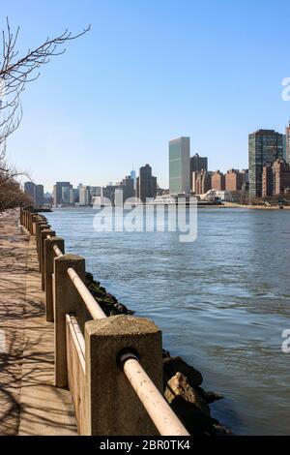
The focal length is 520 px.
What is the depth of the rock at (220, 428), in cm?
730.1
